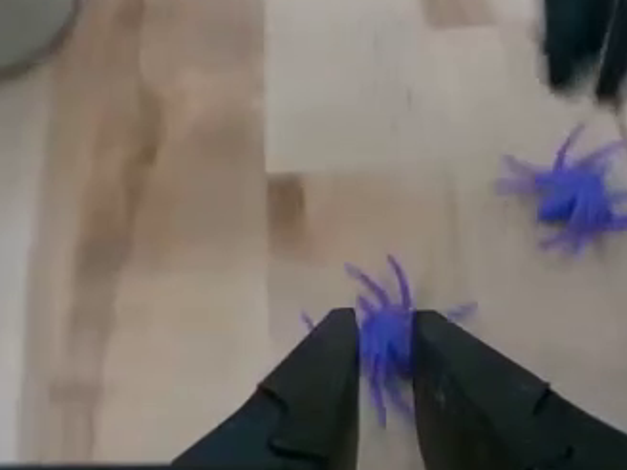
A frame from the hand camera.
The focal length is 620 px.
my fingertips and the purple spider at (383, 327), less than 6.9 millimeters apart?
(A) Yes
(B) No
B
